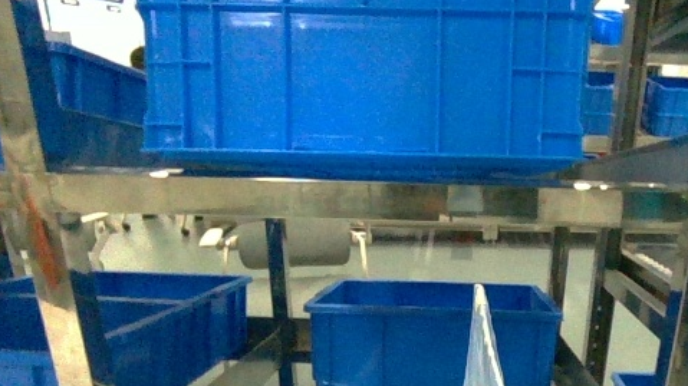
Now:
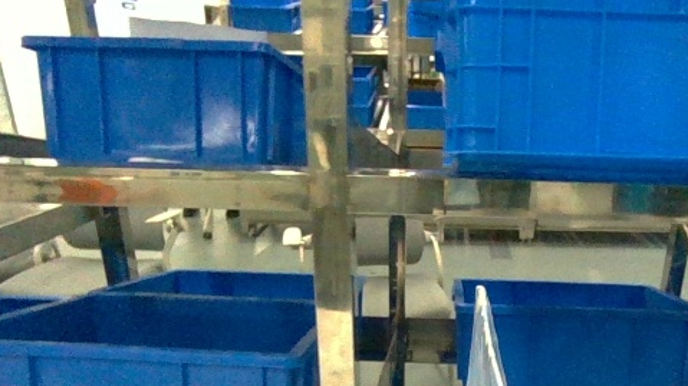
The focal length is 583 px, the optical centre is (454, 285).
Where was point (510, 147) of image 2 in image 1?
[201, 143]
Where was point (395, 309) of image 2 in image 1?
[281, 309]
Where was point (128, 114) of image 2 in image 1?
out of view
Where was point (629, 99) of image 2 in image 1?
[318, 94]
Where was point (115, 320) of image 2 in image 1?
out of view
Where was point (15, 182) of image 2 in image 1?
out of view
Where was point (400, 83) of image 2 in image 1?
hidden
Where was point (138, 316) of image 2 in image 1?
out of view
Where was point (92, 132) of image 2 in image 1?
out of view
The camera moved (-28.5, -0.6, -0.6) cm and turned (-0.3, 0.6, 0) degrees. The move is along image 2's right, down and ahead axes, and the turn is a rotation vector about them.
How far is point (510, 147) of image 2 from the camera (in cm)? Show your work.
Same point in image 1: (201, 143)
Lens distortion: small
Without the rotation = (201, 143) rotated by (0.3, -0.6, 0) degrees = (193, 139)
Parallax in x = 193 - 510 = -317 px
Pixels from centre = 193 - 454 = -261 px
Depth = (focal length × move right - pixels from centre × move ahead) / parallax = (583 × (-28.5) - (-261) × (-0.6)) / (-317) = (-16615.5 - 156.6) / (-317) = -16772.1 / (-317) = 52.9 cm
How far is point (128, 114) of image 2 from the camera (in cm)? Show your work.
Same point in image 1: out of view, so can't triangulate
Depth by eye ≈ 81.3 cm
